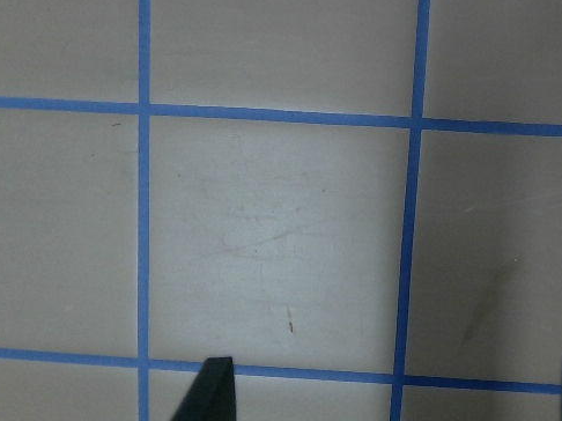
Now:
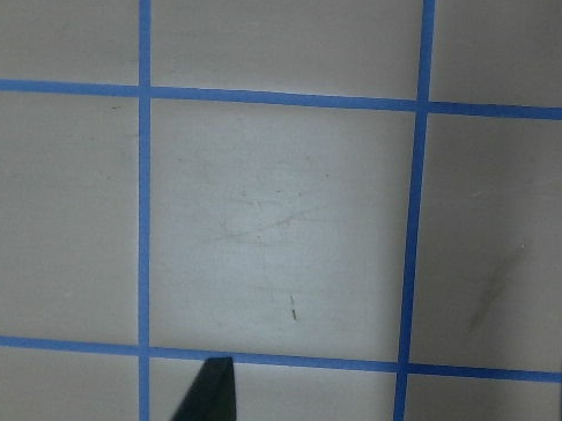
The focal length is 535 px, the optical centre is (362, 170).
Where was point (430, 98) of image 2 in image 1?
[424, 115]
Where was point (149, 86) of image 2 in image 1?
[149, 103]
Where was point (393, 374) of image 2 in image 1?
[389, 385]
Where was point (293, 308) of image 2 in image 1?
[290, 320]
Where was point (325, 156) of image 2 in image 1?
[321, 172]
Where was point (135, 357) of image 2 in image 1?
[135, 370]
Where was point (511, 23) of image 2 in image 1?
[504, 42]
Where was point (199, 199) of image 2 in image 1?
[197, 214]
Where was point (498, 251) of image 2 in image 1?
[492, 265]
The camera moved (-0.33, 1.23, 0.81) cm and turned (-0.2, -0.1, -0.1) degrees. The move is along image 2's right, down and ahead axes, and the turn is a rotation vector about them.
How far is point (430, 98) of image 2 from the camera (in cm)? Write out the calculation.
In image 1: (424, 115)
Lens distortion: small
With the camera's turn undone = (424, 115) rotated by (0.2, 0.1, 0.1) degrees = (425, 113)
Disparity in y = 113 - 98 = 15 px
Pixels from centre = 113 - 170 = -57 px
Depth = (focal length * move down - pixels from centre * move ahead) / disparity = (535 * 1.23 - (-57) * 0.81) / 15 = (658.05 - (-46.17)) / 15 = 704.22 / 15 = 46.9 cm
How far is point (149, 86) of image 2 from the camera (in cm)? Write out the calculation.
In image 1: (149, 103)
Lens distortion: small
With the camera's turn undone = (149, 103) rotated by (0.2, 0.1, 0.1) degrees = (150, 101)
Disparity in y = 101 - 86 = 15 px
Pixels from centre = 101 - 170 = -69 px
Depth = (focal length * move down - pixels from centre * move ahead) / disparity = (535 * 1.23 - (-69) * 0.81) / 15 = (658.05 - (-55.89)) / 15 = 713.94 / 15 = 47.6 cm
